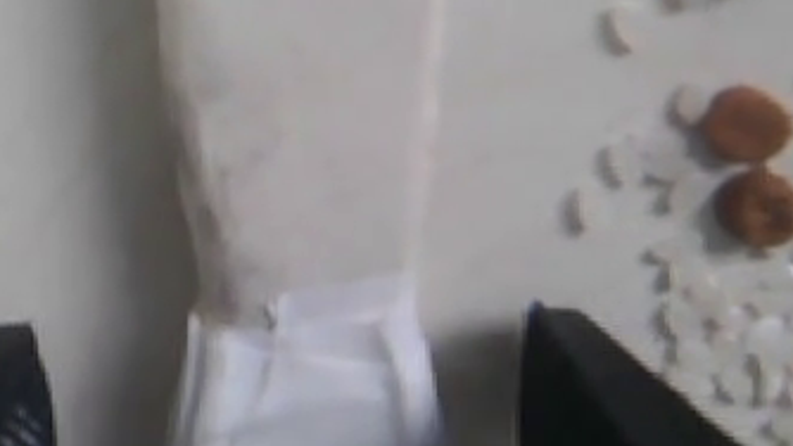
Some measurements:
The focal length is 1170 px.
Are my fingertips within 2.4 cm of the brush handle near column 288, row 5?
no
